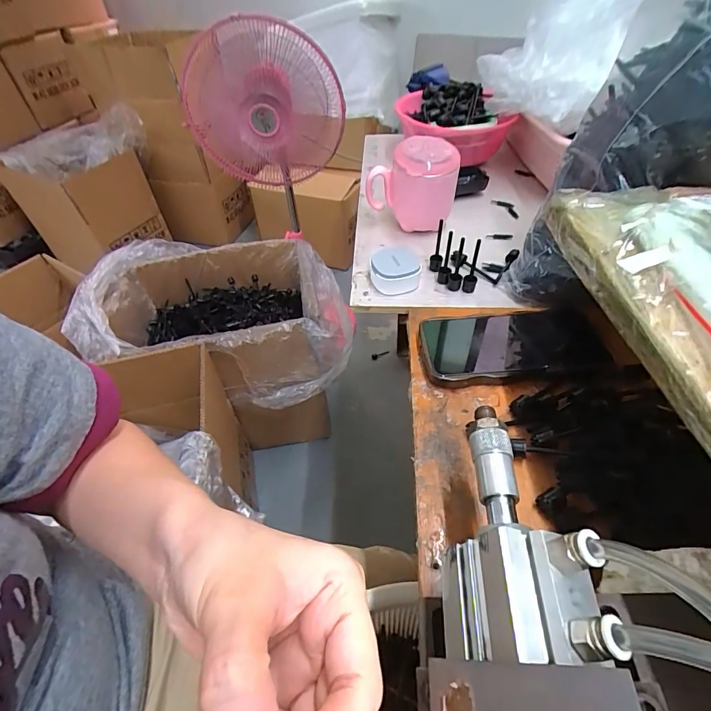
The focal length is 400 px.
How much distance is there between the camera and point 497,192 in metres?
0.59

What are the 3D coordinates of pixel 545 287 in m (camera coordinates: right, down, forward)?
(0.195, -0.069, 0.410)

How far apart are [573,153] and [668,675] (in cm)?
38.9

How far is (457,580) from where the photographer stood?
203 millimetres

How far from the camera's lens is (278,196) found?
155.9 cm

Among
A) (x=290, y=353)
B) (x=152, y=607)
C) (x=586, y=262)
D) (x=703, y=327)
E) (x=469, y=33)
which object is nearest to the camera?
(x=703, y=327)

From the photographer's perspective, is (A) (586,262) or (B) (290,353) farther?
(B) (290,353)

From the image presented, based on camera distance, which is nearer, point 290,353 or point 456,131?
point 456,131

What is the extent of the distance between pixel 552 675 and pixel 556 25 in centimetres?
62.6

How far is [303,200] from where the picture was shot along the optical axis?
5.081 feet

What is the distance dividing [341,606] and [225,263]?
3.294 feet

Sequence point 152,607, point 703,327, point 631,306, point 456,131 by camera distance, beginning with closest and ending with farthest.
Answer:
1. point 703,327
2. point 631,306
3. point 152,607
4. point 456,131

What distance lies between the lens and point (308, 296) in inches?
34.66

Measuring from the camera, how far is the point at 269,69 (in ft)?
2.72

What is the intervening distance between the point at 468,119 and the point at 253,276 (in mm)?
663

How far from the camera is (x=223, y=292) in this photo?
104.2 centimetres

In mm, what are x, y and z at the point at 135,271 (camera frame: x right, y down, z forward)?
(-540, -206, 981)

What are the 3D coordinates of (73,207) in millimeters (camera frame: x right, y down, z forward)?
(-1024, -537, 1455)

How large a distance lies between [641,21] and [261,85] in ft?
2.51

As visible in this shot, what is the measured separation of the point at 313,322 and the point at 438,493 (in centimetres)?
57.4

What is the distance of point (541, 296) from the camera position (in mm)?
417

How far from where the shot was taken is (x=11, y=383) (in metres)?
0.21

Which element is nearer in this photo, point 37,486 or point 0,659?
point 0,659
